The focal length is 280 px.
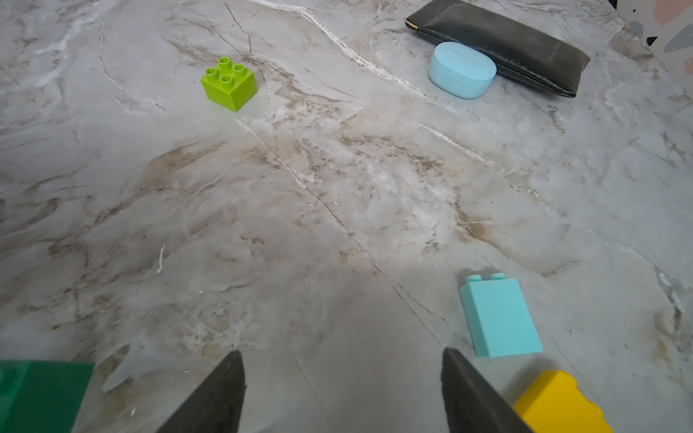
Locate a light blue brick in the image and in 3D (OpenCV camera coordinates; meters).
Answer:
[499,318], at (0.089, 0.055, 0.164)

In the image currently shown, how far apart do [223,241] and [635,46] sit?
492mm

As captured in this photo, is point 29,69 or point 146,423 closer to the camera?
point 146,423

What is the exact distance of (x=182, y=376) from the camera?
0.503 ft

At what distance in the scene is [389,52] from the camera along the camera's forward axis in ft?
0.954

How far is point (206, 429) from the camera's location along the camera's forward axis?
71 mm

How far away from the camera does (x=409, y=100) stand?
261 mm

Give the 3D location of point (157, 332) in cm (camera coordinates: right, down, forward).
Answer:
(-10.8, 6.2, 16.2)

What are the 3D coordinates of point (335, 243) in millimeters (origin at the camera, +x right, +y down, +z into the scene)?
(-8, 17, 193)

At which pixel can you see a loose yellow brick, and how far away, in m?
(561, 415), 0.145 m

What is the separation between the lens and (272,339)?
0.164m

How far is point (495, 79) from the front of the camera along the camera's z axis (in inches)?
11.12

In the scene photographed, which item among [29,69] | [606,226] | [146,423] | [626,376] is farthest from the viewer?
[29,69]

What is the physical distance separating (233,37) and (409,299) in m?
0.293

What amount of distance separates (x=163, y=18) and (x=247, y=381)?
34.5 cm

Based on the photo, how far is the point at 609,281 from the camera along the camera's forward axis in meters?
0.195

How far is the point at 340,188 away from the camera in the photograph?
21.3cm

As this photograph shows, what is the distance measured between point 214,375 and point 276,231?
11.8 centimetres

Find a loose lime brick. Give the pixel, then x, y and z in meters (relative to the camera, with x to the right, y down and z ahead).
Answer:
[228, 81], at (-0.096, -0.102, 0.222)

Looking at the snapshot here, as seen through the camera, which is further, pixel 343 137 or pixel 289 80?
pixel 289 80
